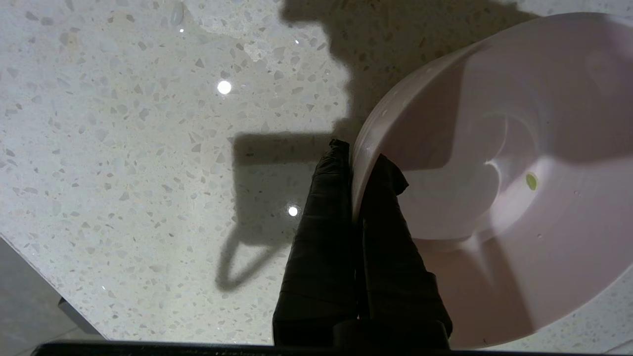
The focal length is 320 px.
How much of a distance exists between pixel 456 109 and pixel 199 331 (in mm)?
166

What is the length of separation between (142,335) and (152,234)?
65 mm

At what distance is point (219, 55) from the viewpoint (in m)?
0.116

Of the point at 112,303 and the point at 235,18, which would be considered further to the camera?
the point at 112,303

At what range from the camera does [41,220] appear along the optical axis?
5.35 inches

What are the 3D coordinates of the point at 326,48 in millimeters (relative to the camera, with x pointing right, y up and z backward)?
(3, 49, -118)

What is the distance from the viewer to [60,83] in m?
0.115

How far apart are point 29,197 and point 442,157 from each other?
0.182 metres

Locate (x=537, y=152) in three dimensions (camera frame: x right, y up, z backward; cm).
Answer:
(10.6, 1.4, -15.4)

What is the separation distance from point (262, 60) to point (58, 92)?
0.075 m

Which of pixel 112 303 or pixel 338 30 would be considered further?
pixel 112 303

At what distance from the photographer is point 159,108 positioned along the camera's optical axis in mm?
120

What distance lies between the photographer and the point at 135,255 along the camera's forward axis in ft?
0.476

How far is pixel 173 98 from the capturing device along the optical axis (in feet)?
0.392

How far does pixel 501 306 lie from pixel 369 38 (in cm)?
13.6

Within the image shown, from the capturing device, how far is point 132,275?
149mm

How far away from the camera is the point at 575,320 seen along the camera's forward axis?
0.186 m

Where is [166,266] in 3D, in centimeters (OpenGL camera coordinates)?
(-7.0, -3.9, -14.8)

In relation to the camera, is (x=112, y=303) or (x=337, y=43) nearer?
(x=337, y=43)

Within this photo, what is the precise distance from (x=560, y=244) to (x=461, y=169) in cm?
5.6

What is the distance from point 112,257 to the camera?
0.145 metres
